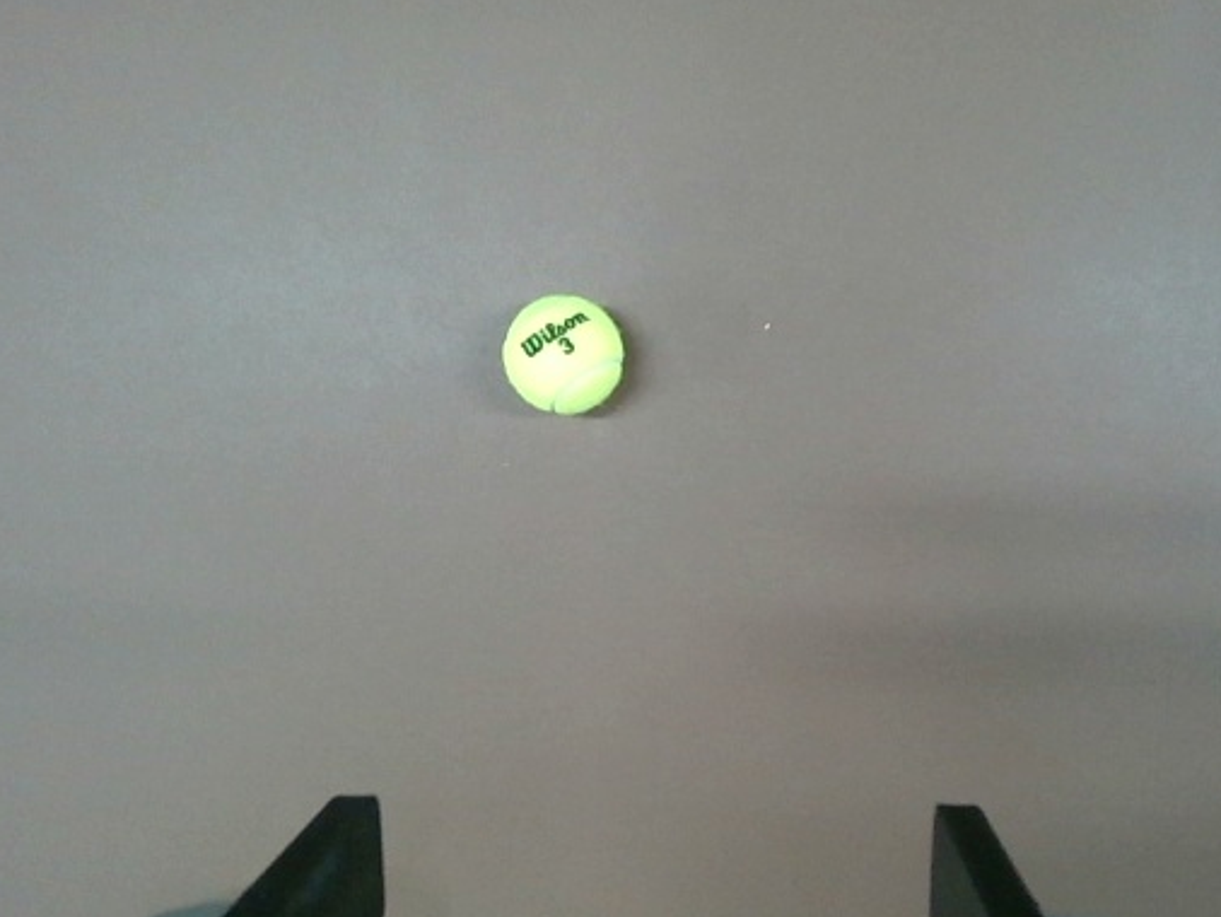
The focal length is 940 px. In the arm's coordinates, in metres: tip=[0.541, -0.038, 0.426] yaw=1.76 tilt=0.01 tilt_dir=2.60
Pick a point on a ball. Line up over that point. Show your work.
Ball: at (561, 353)
Spot straight below the gripper: (696, 547)
Gap right in the image ≈ -0.071 m
Gap up in the image ≈ 0.117 m
Image right, in the arm's axes = (cos(yaw), sin(yaw)) = (cos(1.76), sin(1.76)) = (-0.188, 0.982)
Image up, in the arm's axes = (-sin(yaw), cos(yaw)) = (-0.982, -0.188)
Move = gap right × image right + gap up × image up = -0.071 × (-0.188, 0.982) + 0.117 × (-0.982, -0.188) = (-0.102, -0.092) m
Goal = tip + move = (0.541, -0.038) + (-0.102, -0.092) = (0.439, -0.130) m
Length of the move = √((-0.102)² + (-0.092)²) = 0.137 m
Lined up to begin with (within 0.02 m)? 0.137 ≥ 0.02, so no
